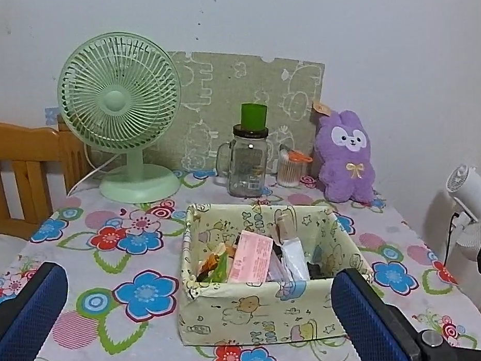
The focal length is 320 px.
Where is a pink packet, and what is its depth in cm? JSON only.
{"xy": [250, 266], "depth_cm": 32.5}
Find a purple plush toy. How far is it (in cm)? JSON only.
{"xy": [342, 143], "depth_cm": 64.2}
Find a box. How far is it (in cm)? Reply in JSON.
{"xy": [244, 314], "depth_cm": 27.9}
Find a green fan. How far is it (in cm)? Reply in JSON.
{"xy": [117, 82], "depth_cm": 48.6}
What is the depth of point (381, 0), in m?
0.60
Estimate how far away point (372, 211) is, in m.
0.60
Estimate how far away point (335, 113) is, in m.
0.70
